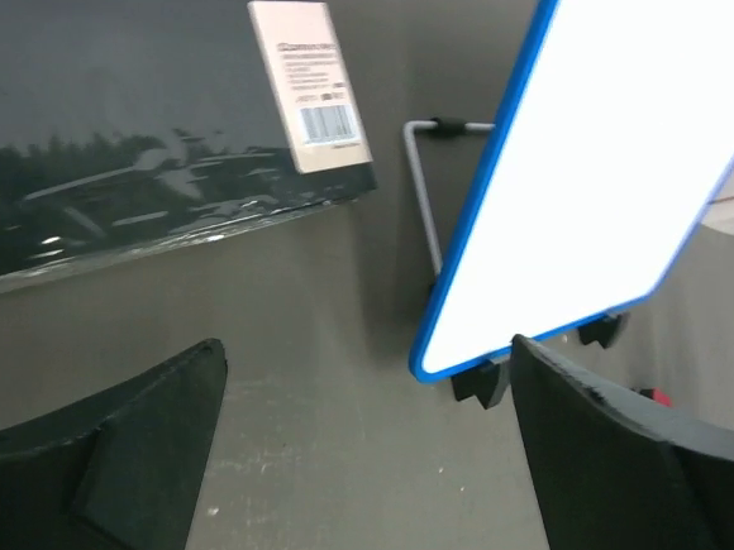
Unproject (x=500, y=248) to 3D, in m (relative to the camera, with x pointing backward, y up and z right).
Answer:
(-0.225, 0.012, 0.061)

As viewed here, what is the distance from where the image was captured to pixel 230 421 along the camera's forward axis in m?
0.205

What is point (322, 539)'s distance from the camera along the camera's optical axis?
0.222m

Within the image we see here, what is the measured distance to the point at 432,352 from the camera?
0.765ft

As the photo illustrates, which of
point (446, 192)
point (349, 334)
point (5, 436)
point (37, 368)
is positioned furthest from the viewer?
point (446, 192)

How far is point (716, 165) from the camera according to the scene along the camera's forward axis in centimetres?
35.2

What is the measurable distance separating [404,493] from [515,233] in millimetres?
145

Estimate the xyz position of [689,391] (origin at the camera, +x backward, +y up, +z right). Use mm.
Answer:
(-499, -119, 328)

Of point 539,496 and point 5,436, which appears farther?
point 539,496

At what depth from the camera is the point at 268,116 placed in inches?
8.71

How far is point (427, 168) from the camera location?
12.10 inches

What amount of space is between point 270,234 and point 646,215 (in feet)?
0.784

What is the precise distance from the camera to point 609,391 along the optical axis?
0.337 ft

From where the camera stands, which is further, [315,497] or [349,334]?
[349,334]

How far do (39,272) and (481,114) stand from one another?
0.290 m

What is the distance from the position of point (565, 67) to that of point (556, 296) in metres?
0.138

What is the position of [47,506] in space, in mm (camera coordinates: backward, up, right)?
(-66, -32, -44)

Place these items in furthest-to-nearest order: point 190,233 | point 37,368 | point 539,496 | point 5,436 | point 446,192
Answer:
point 446,192
point 190,233
point 37,368
point 539,496
point 5,436

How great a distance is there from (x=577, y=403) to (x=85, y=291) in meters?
0.168

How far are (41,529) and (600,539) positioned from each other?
0.093m

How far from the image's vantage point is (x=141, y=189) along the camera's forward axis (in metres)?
0.184

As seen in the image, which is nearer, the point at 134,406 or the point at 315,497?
the point at 134,406

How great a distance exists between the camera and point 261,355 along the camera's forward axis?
0.218 m
